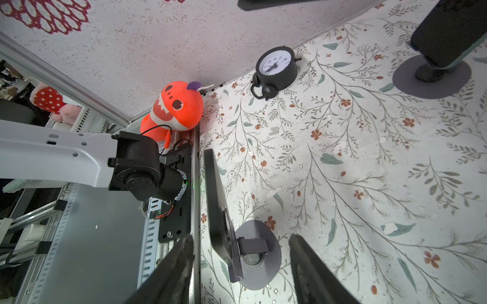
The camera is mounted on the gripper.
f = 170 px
Along the line the hand is pointing, how far ahead of the fingertips does the orange plush toy at (174, 108) lie (cm)? Use a full sentence.
Looking down the gripper's axis, the fingertips are behind the orange plush toy at (174, 108) by 31.2 centimetres.
Quick check: fingertips to the alarm clock at (275, 67), along the approach axis, how far (cm)? Use a full sentence.
Along the tool axis, the alarm clock at (275, 67) sits beyond the tool tip by 33.3 centimetres.
how far left or right do the fingers have to go to be in line with the phone at (216, 200)
In cm, please. Use a full sentence.
The left/right gap between the gripper fingers and the phone at (216, 200) measures 1.6 centimetres left.
How far away from the viewer does the phone at (216, 200) sit (cm)? Use a full sentence.
The picture puts the phone at (216, 200) at a depth of 11.3 centimetres.
